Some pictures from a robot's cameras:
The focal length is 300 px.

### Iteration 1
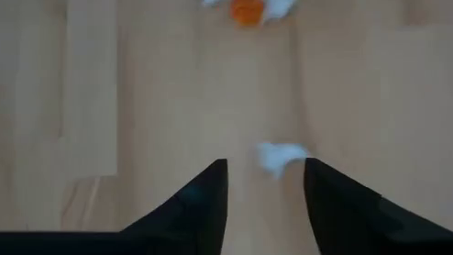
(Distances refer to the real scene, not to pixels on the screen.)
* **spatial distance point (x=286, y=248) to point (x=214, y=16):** 16.7cm.
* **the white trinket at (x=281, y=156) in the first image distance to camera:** 18.9cm.

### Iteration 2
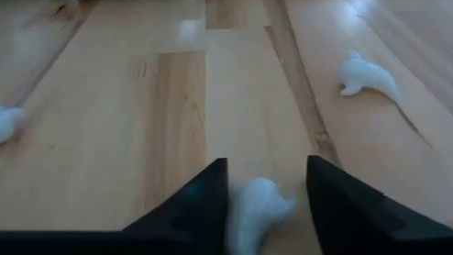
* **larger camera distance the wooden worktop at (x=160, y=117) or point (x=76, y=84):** Point (x=76, y=84).
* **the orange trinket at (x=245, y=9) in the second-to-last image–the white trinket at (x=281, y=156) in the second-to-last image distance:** 10.9cm.
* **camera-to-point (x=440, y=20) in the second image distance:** 18.9cm.
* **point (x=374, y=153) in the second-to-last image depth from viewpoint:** 18.3cm.
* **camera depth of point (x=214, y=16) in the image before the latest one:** 21.9cm.
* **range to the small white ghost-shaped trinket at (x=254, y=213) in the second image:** 9.3cm.
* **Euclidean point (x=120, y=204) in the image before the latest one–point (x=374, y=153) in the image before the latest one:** 17.4cm.
